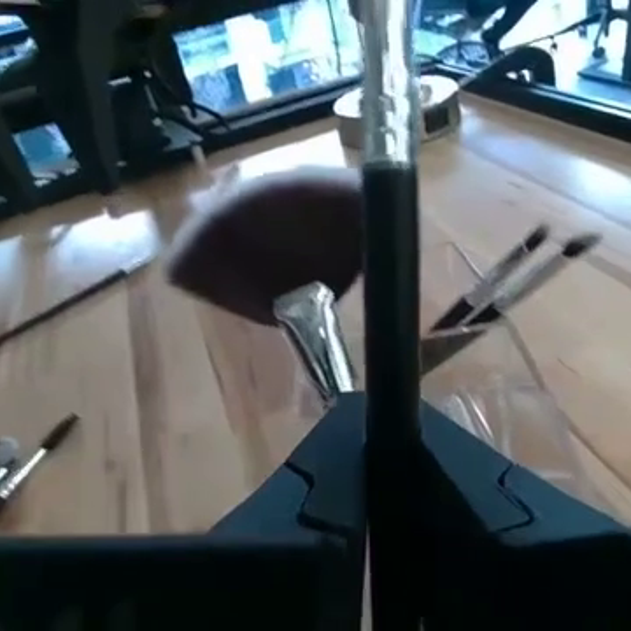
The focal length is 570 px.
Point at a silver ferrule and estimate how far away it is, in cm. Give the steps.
Pixel: (305, 307)
Endpoints: (297, 353), (341, 331)
Size in the image = √((341 − 297)² + (353 − 331)²) = 49 px
Real size ≈ 1.5 cm
Distance from the camera = focal length × real size ÷ size in the image = 570 × 1.5 ÷ 49 = 17.4 cm
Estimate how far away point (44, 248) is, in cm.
52.2
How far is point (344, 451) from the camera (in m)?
0.08
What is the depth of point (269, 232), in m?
0.17
